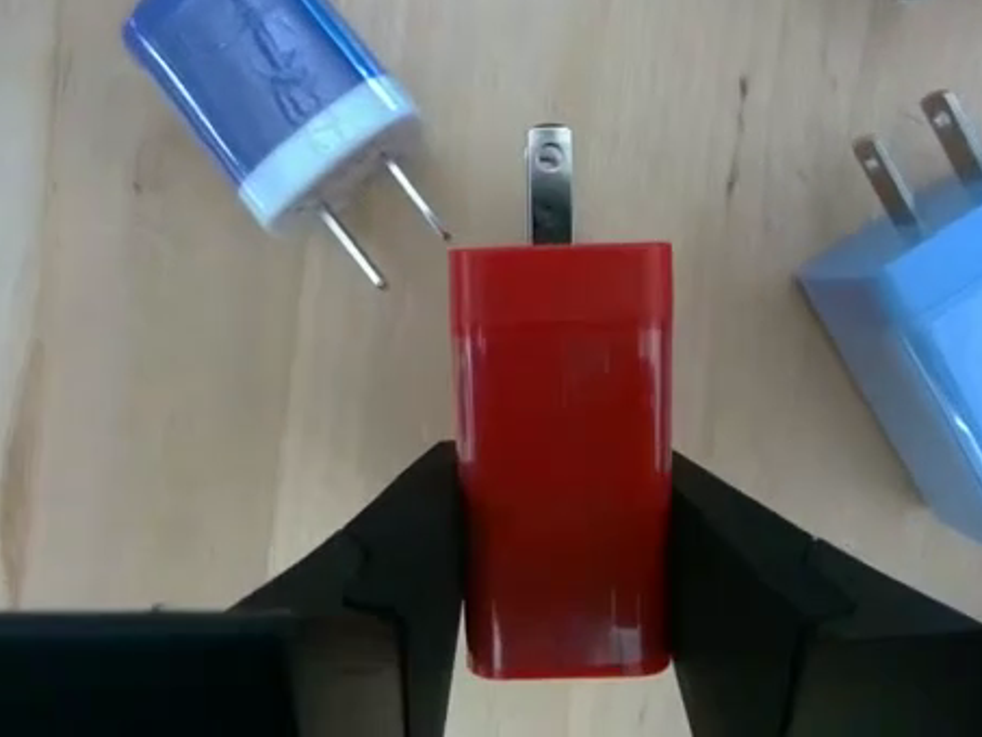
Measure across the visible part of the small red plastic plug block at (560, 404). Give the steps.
Real size ≈ 7.1 cm
Endpoints: (560, 128), (560, 675)
Size in pixels = 675 - 128 = 547 px
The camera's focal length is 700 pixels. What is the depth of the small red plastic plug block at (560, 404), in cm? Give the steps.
Depth = focal length * real size / size in pixels = 700 * 7.1 / 547 = 9.1 cm
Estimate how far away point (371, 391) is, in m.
0.127
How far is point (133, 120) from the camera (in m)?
0.122
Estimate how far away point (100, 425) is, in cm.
12.7
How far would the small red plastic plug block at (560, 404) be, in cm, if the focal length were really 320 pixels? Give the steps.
Depth = focal length * real size / size in pixels = 320 * 7.1 / 547 = 4.2 cm
